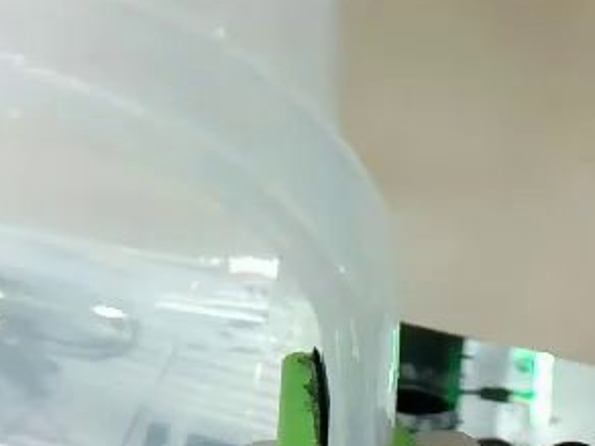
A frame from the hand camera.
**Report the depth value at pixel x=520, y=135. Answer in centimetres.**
32.9 cm

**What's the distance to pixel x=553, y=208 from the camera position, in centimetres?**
35.4 cm

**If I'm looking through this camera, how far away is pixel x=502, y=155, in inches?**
13.4 in

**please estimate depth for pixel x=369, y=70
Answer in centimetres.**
32.4 cm

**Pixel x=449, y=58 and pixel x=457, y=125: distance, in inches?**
1.4 in

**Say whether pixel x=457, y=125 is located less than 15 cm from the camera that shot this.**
No

